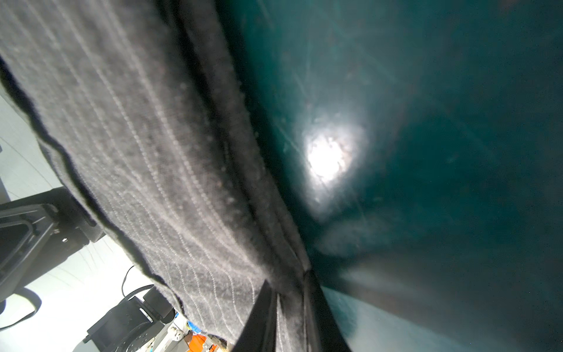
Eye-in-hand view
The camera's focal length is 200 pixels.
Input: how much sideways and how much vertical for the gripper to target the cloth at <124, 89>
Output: 1.6 inches left and 3.2 inches up to line up with the cloth at <124, 89>.
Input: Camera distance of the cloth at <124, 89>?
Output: The camera is 2.0 inches from the cloth at <124, 89>.
